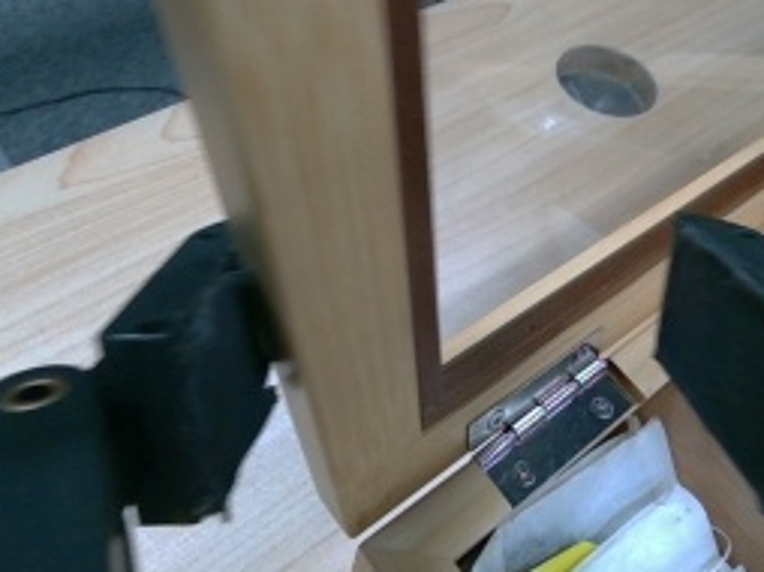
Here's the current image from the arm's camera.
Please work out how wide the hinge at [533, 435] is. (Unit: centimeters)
1.8cm.
